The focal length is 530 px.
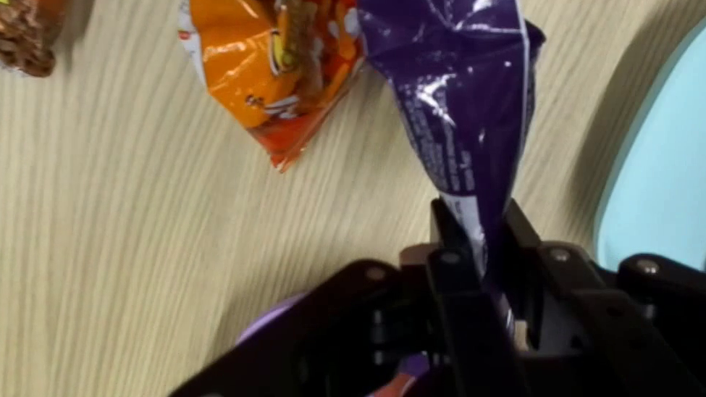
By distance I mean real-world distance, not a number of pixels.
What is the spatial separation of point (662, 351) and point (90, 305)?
0.299 meters

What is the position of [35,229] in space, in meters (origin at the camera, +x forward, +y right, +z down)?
(0.289, -0.167, 0.016)

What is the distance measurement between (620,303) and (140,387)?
30.6 cm

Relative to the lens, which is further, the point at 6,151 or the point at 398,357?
the point at 6,151

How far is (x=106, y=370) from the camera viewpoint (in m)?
0.325

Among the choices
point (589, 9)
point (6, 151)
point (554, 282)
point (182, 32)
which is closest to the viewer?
point (554, 282)

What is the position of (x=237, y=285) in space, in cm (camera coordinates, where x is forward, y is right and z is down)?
(30.3, -6.5, 4.9)

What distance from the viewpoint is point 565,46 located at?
0.829ft

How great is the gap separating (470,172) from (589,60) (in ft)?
0.525

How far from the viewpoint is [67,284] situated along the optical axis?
303 millimetres

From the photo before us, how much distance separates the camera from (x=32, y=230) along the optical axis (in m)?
0.289

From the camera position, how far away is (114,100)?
26.3 centimetres

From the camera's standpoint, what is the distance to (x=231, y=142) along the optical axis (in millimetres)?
271

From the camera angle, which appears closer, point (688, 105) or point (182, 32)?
point (182, 32)

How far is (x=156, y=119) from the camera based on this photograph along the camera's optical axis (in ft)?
0.875

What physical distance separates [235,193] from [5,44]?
118 millimetres

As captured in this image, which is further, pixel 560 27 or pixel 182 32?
pixel 560 27

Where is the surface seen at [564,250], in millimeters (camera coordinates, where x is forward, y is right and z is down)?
(132, 53, 13)

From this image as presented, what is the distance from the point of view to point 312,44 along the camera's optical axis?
0.669ft

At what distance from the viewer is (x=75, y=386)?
1.080 feet

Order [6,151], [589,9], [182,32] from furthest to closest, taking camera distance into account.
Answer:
[6,151] → [589,9] → [182,32]

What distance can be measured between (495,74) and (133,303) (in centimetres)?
25.6

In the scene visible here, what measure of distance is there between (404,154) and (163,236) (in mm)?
137
